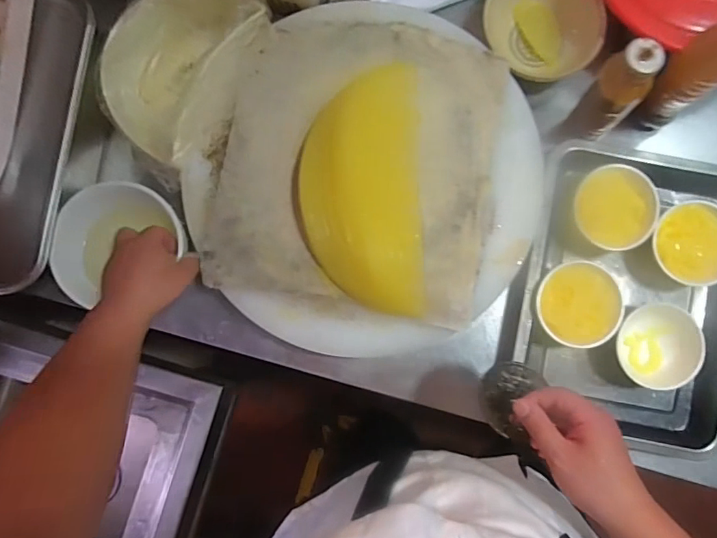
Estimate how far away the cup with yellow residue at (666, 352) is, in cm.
63.7
